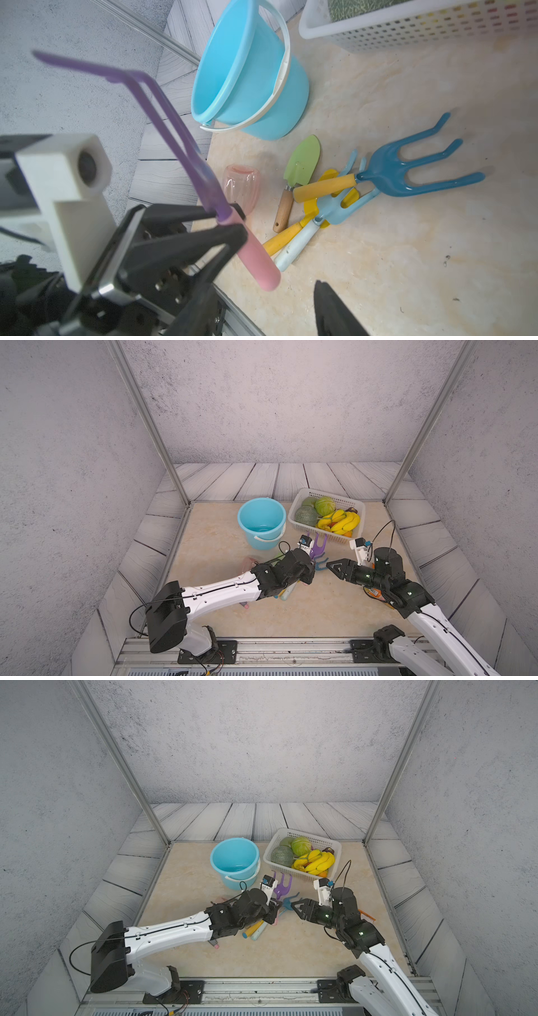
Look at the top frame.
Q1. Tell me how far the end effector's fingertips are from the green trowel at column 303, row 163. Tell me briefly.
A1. About 0.276 m straight-line.

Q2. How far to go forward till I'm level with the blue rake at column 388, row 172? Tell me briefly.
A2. Around 0.154 m forward.

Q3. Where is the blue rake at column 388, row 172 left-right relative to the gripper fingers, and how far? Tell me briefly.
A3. 0.152 m right, more or less.

